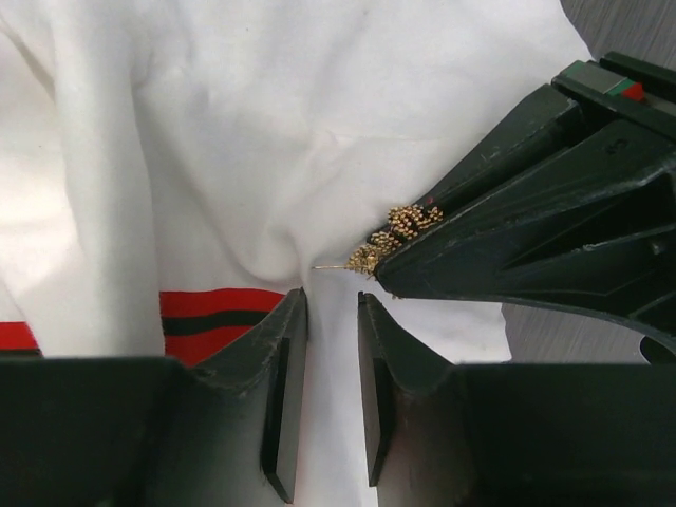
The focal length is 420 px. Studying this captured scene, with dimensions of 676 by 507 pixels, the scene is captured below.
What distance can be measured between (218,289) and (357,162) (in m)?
0.073

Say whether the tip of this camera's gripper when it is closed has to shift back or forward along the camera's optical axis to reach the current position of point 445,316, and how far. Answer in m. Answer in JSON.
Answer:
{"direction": "forward", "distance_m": 0.047}

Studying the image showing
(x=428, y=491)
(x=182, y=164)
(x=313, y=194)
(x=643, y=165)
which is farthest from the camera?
(x=313, y=194)

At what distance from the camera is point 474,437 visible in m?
0.035

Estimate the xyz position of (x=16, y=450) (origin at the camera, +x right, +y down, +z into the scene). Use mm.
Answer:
(-24, 15, 31)

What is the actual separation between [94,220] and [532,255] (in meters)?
0.126

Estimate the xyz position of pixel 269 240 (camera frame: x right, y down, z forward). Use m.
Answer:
(-0.026, -0.005, 0.153)

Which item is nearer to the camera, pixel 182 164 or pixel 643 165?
pixel 643 165

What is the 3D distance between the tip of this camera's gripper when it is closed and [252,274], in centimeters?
3.2

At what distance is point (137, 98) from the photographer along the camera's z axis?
0.398 ft

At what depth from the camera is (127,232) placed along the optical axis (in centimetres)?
11.4

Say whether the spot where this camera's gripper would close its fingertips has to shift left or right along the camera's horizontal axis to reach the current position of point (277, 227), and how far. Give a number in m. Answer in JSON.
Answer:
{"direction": "left", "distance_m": 0.020}

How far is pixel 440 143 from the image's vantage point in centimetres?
17.6

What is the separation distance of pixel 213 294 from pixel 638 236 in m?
0.136

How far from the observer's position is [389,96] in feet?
0.557

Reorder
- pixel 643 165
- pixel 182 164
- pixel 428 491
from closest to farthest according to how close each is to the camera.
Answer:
pixel 428 491 → pixel 643 165 → pixel 182 164

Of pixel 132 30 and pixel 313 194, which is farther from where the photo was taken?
pixel 313 194

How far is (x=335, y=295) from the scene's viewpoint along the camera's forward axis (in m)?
0.174

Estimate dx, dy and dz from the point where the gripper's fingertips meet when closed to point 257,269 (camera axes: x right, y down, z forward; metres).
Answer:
(-0.028, -0.012, 0.006)

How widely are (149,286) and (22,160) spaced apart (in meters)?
0.050

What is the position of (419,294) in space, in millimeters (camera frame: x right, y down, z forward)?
(27, 14, 137)

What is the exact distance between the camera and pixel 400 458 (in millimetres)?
63

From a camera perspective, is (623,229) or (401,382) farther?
(623,229)

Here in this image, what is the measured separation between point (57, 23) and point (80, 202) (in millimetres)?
44

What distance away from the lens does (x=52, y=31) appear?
103 millimetres

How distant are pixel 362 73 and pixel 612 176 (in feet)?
0.331

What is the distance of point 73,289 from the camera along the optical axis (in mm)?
111
